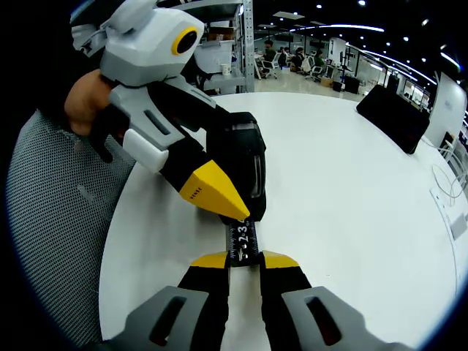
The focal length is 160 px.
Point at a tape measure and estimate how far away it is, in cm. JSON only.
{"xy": [243, 246], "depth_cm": 11.5}
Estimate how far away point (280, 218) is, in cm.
14.7
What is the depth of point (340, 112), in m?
0.329
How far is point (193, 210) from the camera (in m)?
0.159
